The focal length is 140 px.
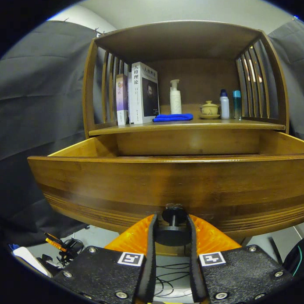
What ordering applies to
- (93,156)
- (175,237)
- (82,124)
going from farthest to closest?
(82,124) > (93,156) > (175,237)

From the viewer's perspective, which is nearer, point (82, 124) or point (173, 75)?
point (173, 75)

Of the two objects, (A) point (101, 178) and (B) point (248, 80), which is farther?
(B) point (248, 80)

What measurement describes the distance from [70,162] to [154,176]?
11.8cm

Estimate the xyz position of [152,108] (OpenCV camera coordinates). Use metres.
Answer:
(-0.002, -0.194, 0.539)

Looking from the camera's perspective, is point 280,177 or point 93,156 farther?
point 93,156

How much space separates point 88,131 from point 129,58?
46.3cm

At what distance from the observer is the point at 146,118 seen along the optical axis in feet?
1.642

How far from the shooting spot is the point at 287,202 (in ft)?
0.377

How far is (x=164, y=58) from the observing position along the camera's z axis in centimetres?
55.9

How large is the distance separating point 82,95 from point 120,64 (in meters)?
0.328

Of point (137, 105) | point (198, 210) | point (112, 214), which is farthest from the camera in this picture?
point (137, 105)

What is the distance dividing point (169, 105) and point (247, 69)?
0.408m

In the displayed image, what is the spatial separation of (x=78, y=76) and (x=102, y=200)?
1.151 meters

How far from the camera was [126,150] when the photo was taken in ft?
1.587

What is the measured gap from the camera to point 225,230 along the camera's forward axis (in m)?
0.142

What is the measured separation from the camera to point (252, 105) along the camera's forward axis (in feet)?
1.350

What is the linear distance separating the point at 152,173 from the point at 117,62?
592 mm

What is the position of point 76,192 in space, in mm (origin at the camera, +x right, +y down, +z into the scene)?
(-114, 66, 184)

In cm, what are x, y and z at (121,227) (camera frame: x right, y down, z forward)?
(-4.8, 12.4, 17.8)

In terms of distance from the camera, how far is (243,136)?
37.2 cm

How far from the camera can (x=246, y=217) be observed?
0.134 metres

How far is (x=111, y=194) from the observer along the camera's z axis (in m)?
0.168
